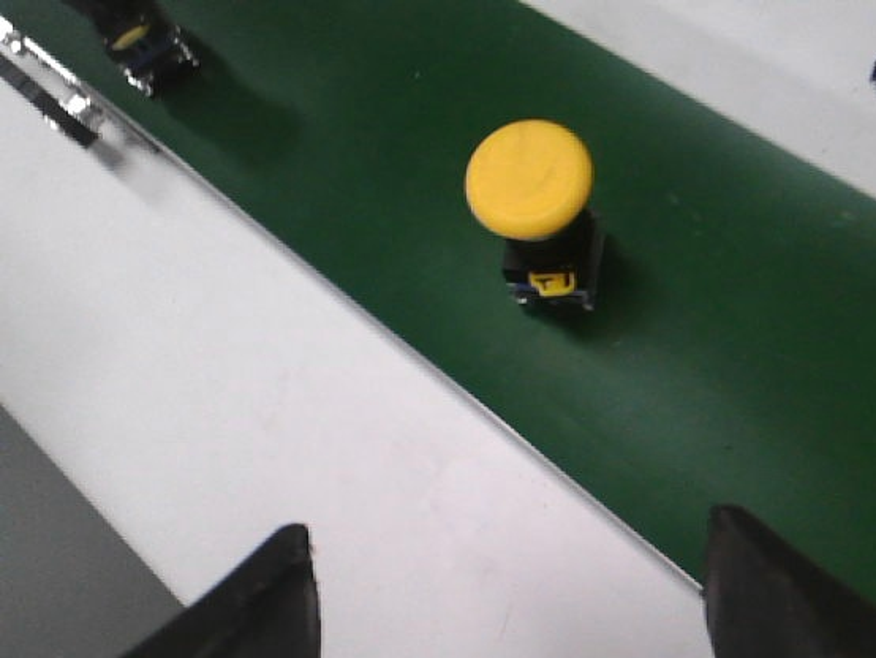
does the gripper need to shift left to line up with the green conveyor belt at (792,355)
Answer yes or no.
No.

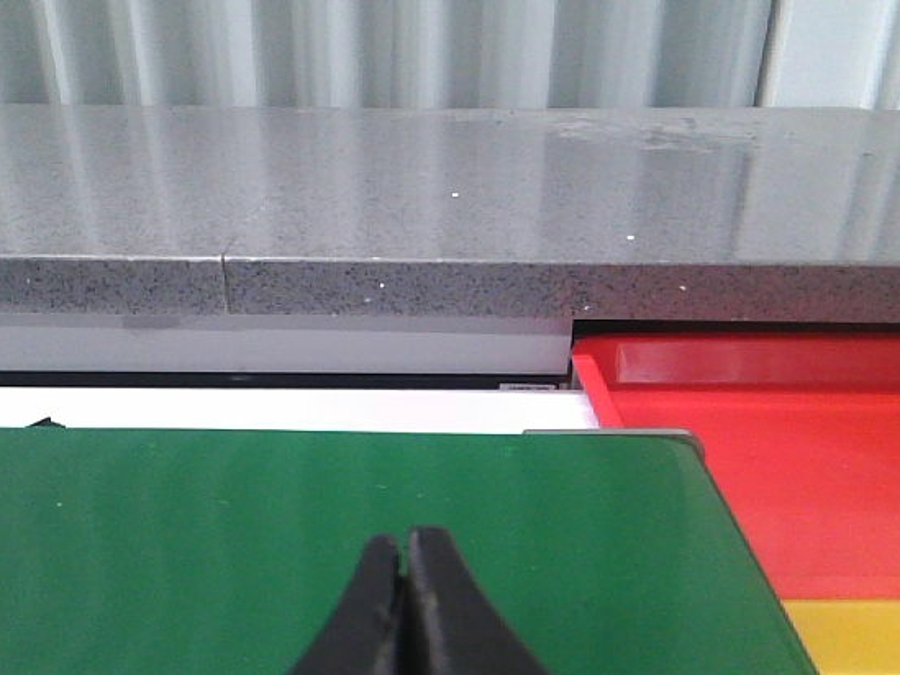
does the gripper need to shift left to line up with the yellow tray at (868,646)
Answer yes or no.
No.

